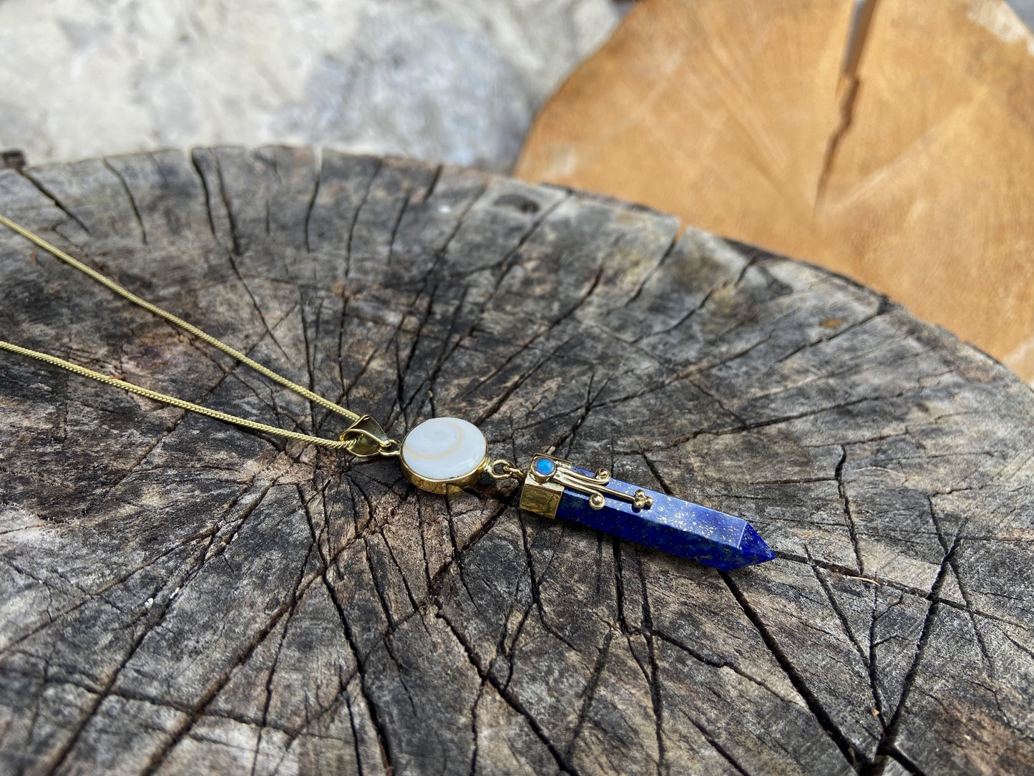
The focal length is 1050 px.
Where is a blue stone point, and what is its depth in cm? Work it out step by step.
Location: (670, 525)
Endpoints: (536, 466), (773, 553)
Span in the image = √((773 − 536)² + (553 − 466)²) = 252 px
Physical span ≈ 3.7 cm
Distance from the camera = focal length × physical span / span in the image = 1050 × 3.7 / 252 = 15.4 cm
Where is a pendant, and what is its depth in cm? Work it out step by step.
Location: (582, 496)
Endpoints: (359, 421), (775, 555)
Span in the image = √((775 − 359)² + (555 − 421)²) = 437 px
Physical span ≈ 6.6 cm
Distance from the camera = focal length × physical span / span in the image = 1050 × 6.6 / 437 = 15.9 cm
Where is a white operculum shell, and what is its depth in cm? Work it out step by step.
Location: (444, 449)
Endpoints: (402, 452), (487, 446)
Span in the image = √((487 − 402)² + (452 − 446)²) = 85 px
Physical span ≈ 1.3 cm
Distance from the camera = focal length × physical span / span in the image = 1050 × 1.3 / 85 = 16.1 cm
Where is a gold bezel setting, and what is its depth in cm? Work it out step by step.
Location: (445, 482)
Endpoints: (408, 479), (480, 477)
Span in the image = √((480 − 408)² + (479 − 477)²) = 72 px
Physical span ≈ 1.1 cm
Distance from the camera = focal length × physical span / span in the image = 1050 × 1.1 / 72 = 16.0 cm
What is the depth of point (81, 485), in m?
0.158
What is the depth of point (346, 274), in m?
0.203
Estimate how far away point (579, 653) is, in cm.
14.6
